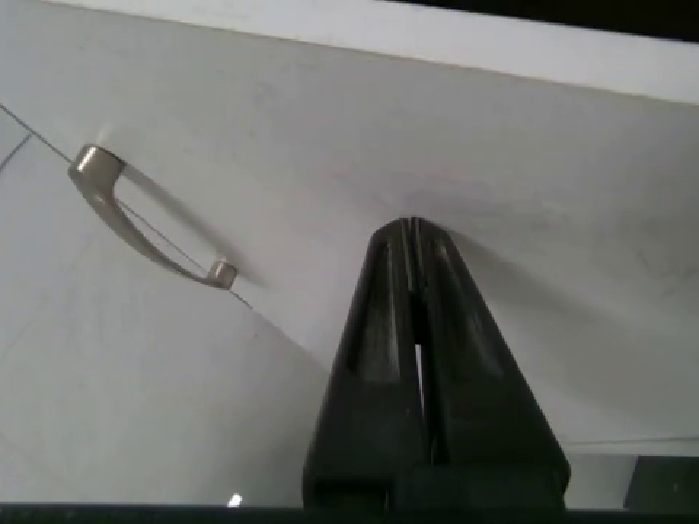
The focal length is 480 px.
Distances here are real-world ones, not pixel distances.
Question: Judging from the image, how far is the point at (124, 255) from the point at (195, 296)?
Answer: 0.203 meters

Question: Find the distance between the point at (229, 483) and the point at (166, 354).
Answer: 0.287 meters

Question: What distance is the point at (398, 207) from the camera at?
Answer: 0.138 meters

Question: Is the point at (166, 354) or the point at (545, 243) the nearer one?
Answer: the point at (545, 243)

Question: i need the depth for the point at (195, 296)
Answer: 1.031 meters

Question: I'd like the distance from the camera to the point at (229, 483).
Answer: 0.901 meters

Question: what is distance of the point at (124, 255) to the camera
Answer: 1.091 meters

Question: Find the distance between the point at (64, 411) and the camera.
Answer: 1.007 meters

